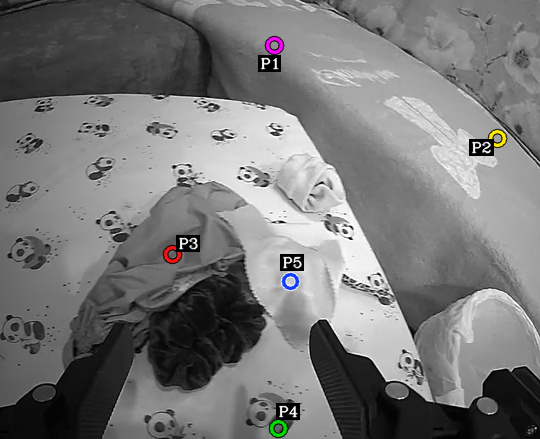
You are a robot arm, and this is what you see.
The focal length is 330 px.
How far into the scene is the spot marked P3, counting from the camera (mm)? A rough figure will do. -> 195 mm.
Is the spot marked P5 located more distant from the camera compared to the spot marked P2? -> no
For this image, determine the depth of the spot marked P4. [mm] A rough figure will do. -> Its depth is about 191 mm.
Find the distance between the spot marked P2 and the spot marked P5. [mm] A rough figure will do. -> ~766 mm
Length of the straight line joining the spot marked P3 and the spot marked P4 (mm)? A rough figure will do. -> ~137 mm
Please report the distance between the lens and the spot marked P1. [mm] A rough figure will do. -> It's roughly 532 mm from the lens.
